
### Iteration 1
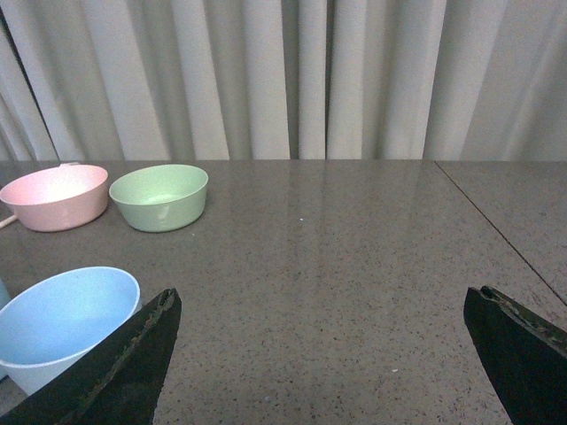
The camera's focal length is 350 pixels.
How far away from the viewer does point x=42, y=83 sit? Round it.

Around 23in.

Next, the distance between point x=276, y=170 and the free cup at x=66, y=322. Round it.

Close to 16in.


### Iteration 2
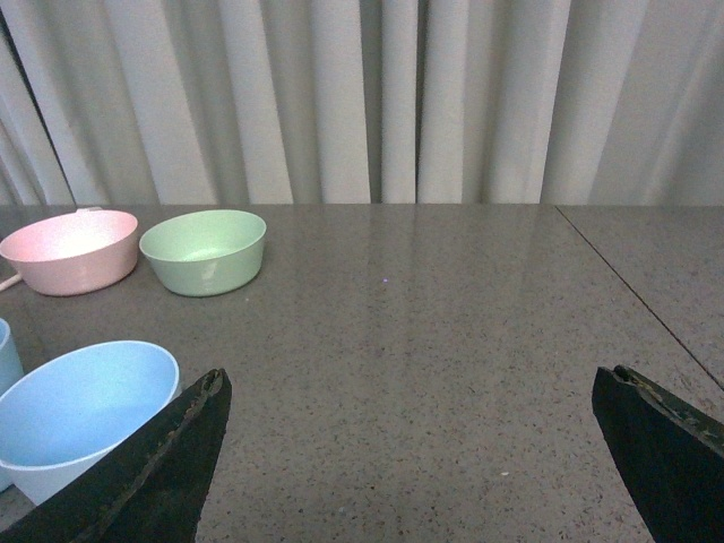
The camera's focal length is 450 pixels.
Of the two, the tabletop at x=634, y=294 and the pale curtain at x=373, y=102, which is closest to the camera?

Should be the tabletop.

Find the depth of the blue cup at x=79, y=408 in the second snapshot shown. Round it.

Looks like 9in.

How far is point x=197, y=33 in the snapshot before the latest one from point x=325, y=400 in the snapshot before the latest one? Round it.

approx 21in

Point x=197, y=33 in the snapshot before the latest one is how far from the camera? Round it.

21in, roughly.

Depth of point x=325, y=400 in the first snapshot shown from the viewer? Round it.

It's about 9in away.

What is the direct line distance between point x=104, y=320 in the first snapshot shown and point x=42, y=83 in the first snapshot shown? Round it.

Looks like 21in.

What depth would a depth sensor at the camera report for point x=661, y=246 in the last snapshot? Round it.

Roughly 20in from the viewpoint.

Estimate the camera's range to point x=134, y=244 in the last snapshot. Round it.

It's 18in away.

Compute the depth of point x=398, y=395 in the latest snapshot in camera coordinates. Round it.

Roughly 12in from the viewpoint.

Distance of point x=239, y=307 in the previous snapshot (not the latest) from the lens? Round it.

12in.

